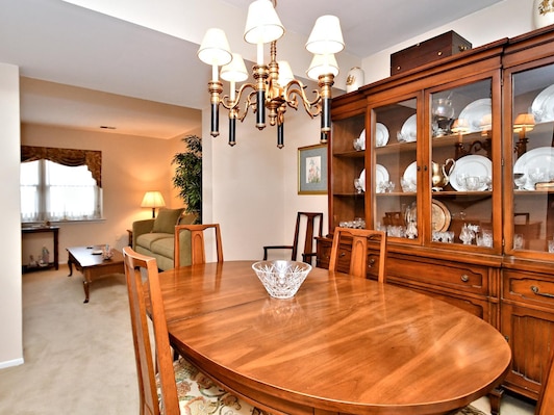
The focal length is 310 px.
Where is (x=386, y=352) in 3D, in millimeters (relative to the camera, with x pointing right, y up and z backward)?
(303, -403, -894)

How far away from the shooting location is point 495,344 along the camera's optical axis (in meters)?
0.95

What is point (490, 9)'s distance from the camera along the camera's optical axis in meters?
2.22

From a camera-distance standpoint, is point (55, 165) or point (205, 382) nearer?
point (205, 382)

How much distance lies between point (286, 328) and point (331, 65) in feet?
4.08

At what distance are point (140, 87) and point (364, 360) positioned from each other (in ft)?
9.04

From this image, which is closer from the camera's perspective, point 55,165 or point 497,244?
point 497,244

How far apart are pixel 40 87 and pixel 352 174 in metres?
3.57

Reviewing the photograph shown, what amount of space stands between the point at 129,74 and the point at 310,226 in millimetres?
2243

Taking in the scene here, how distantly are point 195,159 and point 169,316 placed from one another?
3.32 meters

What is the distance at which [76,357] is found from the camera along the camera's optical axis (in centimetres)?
230

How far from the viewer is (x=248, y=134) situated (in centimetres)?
356

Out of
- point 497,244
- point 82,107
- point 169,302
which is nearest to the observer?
point 169,302

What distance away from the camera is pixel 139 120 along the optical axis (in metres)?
4.93

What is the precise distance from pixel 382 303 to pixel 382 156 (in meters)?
1.49

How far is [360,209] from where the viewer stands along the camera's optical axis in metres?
2.72

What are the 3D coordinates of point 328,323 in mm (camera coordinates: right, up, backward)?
(174, -399, -1085)

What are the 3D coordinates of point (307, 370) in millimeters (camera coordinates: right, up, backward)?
(75, -407, -787)

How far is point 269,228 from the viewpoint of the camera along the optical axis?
375cm

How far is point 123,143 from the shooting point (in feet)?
19.7

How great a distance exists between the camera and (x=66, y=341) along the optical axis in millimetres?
2538

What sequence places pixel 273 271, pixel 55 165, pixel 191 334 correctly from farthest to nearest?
pixel 55 165, pixel 273 271, pixel 191 334

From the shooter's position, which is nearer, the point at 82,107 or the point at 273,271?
the point at 273,271
